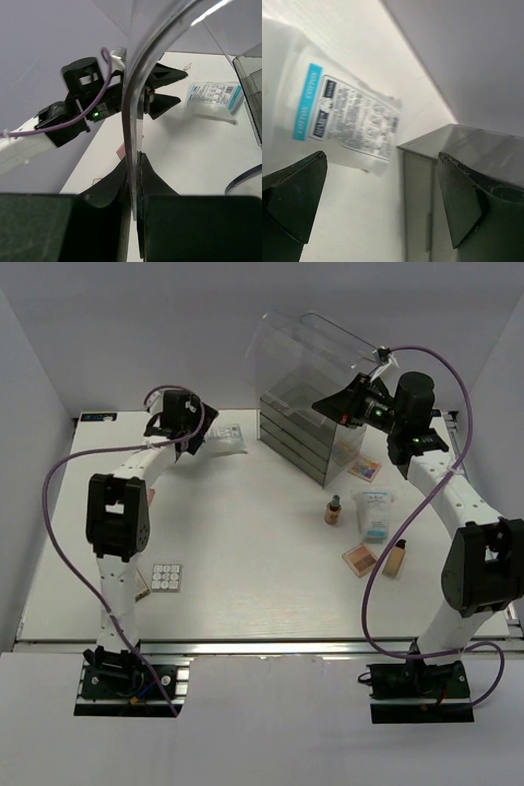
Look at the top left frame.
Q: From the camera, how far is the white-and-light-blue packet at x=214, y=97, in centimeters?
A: Looks like 46.3cm.
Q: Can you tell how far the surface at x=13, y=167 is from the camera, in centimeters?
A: I'd estimate 41.2cm.
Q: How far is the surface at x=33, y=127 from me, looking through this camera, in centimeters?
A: Close to 39.9cm.
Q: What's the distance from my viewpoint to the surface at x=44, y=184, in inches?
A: It's roughly 34.5in from the lens.
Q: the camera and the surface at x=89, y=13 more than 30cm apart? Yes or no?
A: Yes
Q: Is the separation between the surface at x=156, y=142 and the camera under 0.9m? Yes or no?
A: Yes
